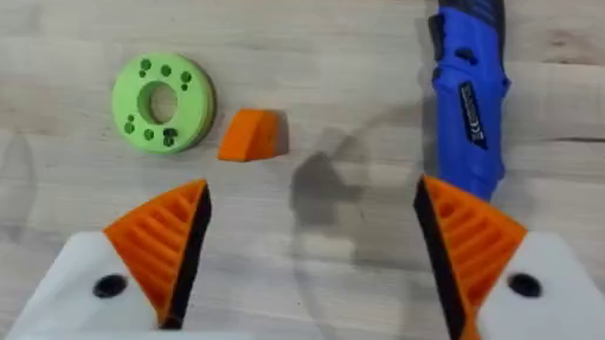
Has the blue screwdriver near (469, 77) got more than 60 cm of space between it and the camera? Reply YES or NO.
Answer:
NO
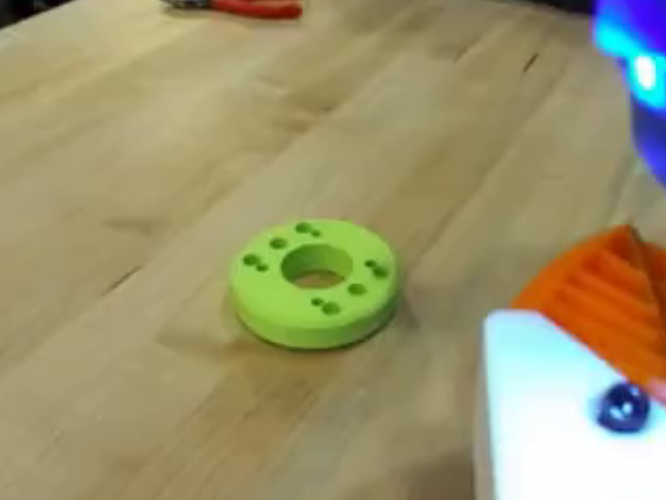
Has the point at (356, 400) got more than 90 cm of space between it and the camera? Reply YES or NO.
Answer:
NO
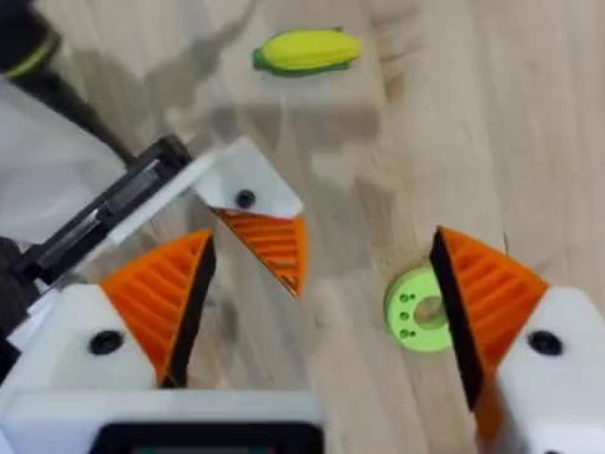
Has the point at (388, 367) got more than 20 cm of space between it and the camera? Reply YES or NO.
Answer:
YES
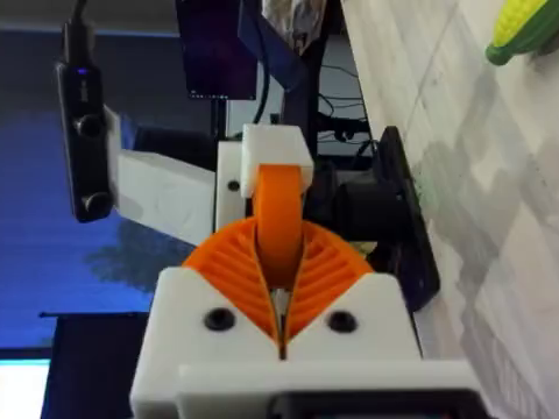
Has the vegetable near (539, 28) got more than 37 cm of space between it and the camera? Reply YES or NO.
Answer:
NO
